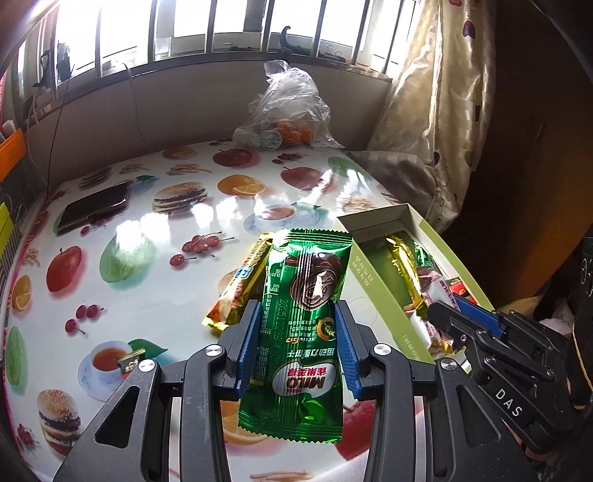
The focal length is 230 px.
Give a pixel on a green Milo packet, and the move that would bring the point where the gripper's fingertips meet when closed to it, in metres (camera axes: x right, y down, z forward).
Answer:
(300,319), offset (0.003, 0.000, -0.020)

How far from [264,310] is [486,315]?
16.2 centimetres

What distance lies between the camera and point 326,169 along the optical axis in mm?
437

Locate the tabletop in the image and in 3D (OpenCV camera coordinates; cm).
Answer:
[148,230], at (-20.6, -2.6, 27.4)

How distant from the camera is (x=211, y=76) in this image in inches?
15.59

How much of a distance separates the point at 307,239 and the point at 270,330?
0.062 m

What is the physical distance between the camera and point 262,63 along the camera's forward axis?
1.384ft

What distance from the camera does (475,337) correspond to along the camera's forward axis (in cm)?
10.0

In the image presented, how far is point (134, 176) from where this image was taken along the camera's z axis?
0.359 metres

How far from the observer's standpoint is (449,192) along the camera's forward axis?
0.562m

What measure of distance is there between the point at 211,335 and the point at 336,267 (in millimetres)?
147

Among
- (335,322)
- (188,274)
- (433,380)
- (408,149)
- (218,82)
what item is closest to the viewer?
(433,380)

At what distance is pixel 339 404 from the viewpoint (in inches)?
3.50

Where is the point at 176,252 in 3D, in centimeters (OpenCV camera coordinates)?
(-14.7, 0.4, 25.8)

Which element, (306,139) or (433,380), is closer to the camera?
(433,380)

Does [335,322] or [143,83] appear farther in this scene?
[143,83]

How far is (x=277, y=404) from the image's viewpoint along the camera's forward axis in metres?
0.089

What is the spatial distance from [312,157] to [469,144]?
49.7 cm

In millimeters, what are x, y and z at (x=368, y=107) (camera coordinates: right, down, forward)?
(244, -472, 627)
